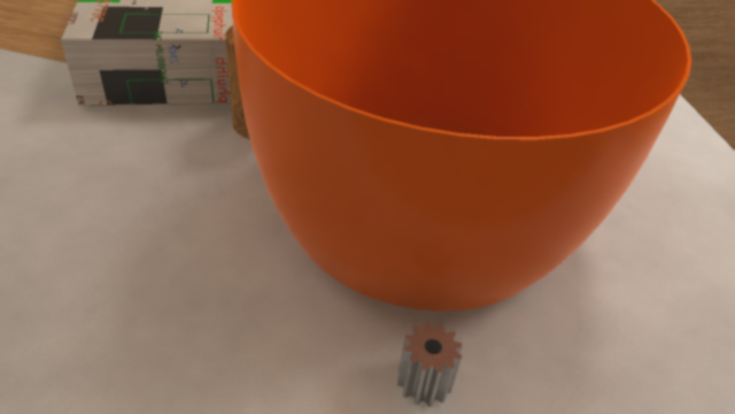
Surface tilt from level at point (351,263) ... 73°
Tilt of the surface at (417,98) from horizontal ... 68°
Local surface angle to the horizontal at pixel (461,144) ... 90°
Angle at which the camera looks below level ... 42°
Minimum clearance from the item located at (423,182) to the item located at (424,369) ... 1.5 cm
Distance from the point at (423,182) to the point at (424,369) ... 7.1 cm
